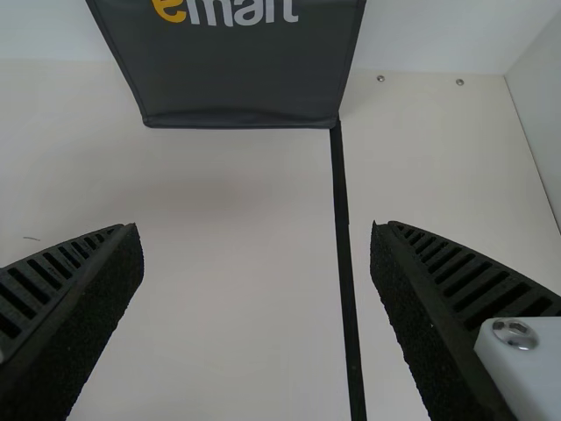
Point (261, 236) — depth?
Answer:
About 45.8 centimeters.
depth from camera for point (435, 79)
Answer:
About 59.7 centimeters.
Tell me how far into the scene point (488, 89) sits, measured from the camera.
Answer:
About 59.4 centimeters.
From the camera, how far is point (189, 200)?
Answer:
About 47.6 centimeters.
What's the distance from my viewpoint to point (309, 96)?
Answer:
About 47.8 centimeters.
